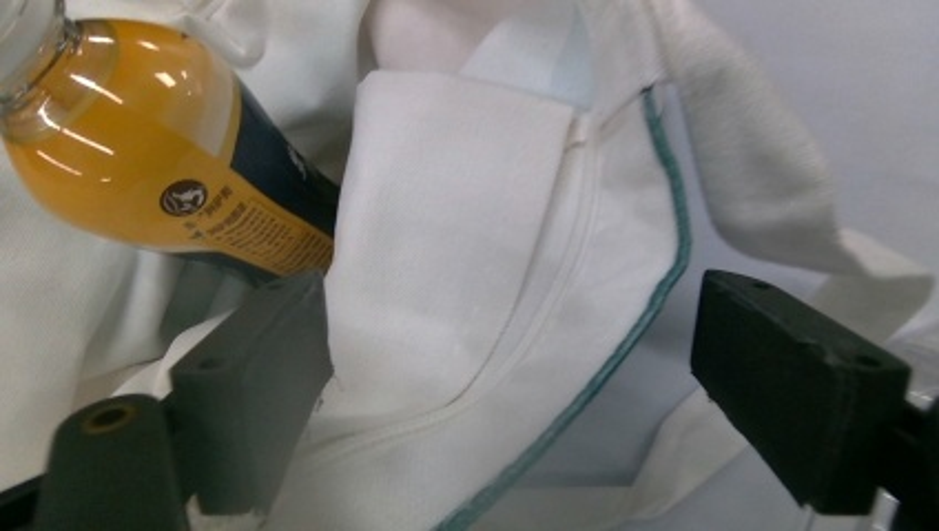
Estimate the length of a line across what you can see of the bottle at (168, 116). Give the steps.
Real span ~ 5.6 cm
Endpoints: (138, 243), (188, 37)
Apparent span = sqrt((188 - 138)**2 + (243 - 37)**2) = 212 px
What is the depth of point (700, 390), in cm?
17.5
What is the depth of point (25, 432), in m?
0.154
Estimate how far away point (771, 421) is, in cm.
7.7
